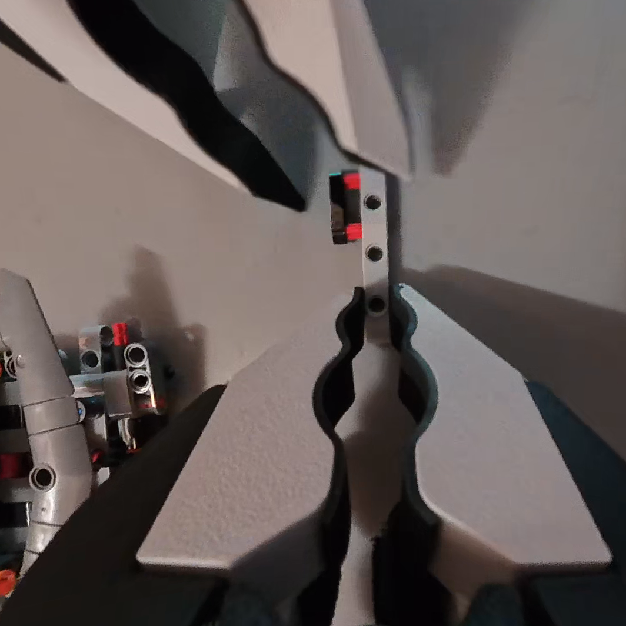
Measured from the camera, is the spot at pixel (239, 565) farther than the spot at pixel (417, 400)? (Y/N) N
Along the viewing direction, how far away is the spot at pixel (598, 250) in centimeters? No need to be exact. approximately 14 centimeters
Work out whether the spot at pixel (70, 569) or the spot at pixel (467, 205) is the more distant one. the spot at pixel (467, 205)
What depth does the camera see the spot at pixel (583, 468) at in centimeters? No need to be exact. approximately 7 centimeters
